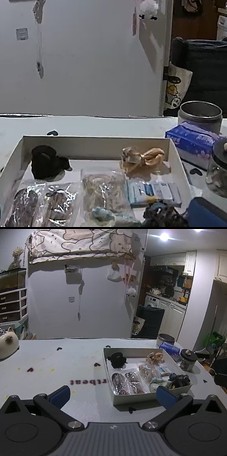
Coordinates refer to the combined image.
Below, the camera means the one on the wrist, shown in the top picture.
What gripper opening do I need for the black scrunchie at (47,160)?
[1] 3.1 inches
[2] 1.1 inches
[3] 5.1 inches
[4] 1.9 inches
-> [1] 3.1 inches
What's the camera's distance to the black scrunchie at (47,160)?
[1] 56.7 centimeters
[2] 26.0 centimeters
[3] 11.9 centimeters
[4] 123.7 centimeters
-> [1] 56.7 centimeters
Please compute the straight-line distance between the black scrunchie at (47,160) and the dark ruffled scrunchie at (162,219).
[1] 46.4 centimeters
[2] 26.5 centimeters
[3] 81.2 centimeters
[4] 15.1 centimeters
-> [2] 26.5 centimeters
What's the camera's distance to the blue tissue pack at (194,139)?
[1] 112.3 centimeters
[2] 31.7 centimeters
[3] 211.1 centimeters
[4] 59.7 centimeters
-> [4] 59.7 centimeters
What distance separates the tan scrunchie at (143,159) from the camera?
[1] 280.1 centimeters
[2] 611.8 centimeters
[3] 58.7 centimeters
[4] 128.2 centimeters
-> [3] 58.7 centimeters
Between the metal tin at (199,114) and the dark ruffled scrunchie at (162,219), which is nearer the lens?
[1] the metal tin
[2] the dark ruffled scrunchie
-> [2] the dark ruffled scrunchie
